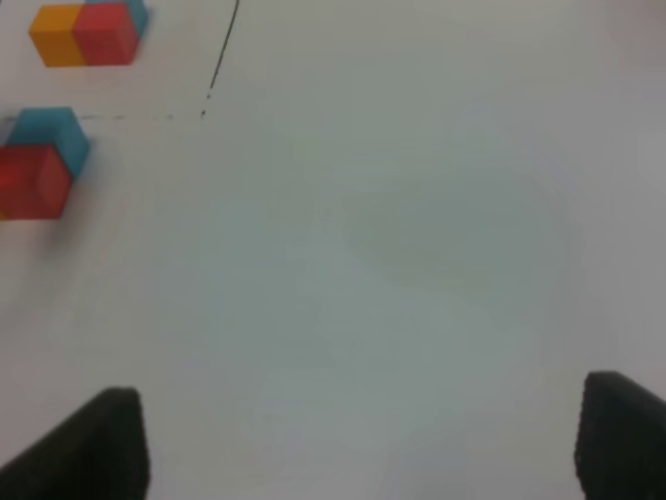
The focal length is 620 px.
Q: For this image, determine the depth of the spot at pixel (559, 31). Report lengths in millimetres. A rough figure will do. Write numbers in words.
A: five hundred fifty-eight millimetres
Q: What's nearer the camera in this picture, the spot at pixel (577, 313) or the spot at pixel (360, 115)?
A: the spot at pixel (577, 313)
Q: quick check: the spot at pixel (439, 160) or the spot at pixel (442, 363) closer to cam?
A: the spot at pixel (442, 363)
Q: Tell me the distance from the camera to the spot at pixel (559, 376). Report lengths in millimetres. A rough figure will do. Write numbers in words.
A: three hundred fifty-eight millimetres
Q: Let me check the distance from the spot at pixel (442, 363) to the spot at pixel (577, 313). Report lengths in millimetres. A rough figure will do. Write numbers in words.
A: eighty-nine millimetres
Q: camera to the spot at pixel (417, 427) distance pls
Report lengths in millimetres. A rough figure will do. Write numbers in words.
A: three hundred forty-six millimetres
